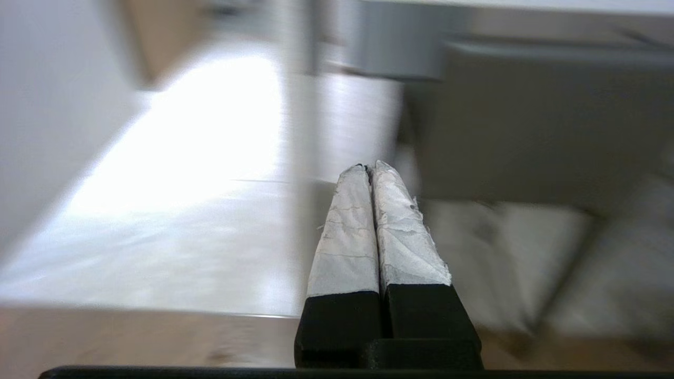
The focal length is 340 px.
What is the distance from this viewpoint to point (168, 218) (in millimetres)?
1293

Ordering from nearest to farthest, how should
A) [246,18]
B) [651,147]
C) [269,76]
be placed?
1. [651,147]
2. [269,76]
3. [246,18]

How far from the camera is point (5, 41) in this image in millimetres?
1132

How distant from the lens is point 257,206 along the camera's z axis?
1346 mm

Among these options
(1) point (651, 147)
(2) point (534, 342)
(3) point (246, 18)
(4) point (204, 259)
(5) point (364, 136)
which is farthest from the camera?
(3) point (246, 18)

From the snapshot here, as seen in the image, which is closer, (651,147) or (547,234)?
(651,147)

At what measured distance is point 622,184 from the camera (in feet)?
1.777

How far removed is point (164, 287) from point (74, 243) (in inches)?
16.93

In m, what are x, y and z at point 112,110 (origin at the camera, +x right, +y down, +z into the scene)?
(-1.098, -0.401, 1.638)

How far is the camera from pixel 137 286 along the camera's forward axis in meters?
1.068

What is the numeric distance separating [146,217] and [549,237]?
4.989 feet

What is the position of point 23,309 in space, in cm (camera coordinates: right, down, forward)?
(-94.1, 34.6, 100.7)

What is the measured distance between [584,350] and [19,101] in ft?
6.461

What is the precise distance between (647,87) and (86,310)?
4.497 feet

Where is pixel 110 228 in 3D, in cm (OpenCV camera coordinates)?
(-84.6, 12.9, 125.4)

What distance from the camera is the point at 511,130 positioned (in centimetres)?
48.7

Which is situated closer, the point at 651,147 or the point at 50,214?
the point at 651,147

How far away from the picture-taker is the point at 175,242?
1.205 metres

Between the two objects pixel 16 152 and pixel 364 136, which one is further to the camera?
pixel 364 136

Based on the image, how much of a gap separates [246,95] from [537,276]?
1.765 m

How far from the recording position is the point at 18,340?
36.89 inches

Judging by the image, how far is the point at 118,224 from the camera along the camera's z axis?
1268 millimetres

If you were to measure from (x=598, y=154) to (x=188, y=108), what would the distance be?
1951 mm
